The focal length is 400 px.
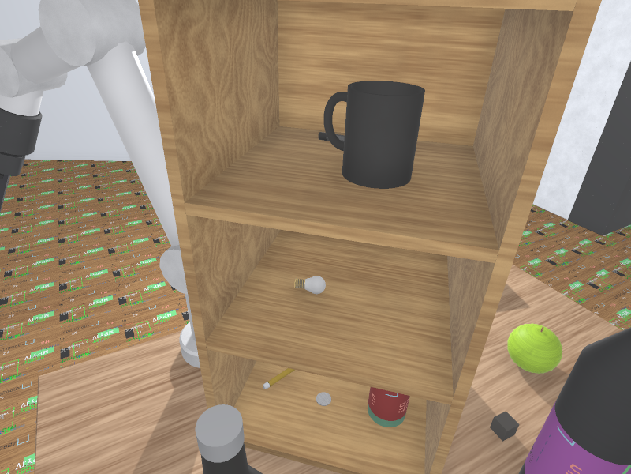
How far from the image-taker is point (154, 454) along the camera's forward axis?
1.799ft

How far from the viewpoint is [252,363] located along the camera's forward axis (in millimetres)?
654

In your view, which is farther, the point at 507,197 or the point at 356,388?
the point at 356,388

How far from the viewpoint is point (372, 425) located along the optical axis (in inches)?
22.89

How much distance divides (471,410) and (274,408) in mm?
303

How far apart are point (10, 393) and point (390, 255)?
1419 millimetres

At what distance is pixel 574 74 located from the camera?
25.2 centimetres

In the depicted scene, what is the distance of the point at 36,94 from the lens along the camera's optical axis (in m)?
0.655

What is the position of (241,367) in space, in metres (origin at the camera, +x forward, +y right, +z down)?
(0.608, -0.111, 0.197)

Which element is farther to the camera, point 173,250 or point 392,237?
point 173,250

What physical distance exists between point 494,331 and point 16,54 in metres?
0.913

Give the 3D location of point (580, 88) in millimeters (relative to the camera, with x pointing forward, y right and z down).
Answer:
(2293, 1510, -842)

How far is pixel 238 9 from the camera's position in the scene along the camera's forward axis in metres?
0.423

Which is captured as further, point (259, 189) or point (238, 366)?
point (238, 366)

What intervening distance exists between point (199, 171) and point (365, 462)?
428 mm

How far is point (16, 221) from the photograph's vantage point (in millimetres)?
2319

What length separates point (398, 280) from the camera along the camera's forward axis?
58.4 cm
